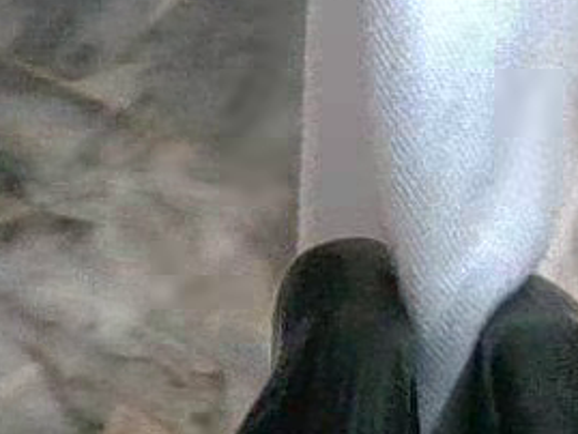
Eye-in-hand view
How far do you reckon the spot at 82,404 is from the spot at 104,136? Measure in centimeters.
about 30.7 centimetres
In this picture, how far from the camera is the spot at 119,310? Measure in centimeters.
about 96.4 centimetres
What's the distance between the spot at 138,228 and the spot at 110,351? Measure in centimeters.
about 13.7 centimetres
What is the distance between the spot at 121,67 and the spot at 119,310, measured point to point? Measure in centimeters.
about 29.0 centimetres
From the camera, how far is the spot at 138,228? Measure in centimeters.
about 98.1 centimetres
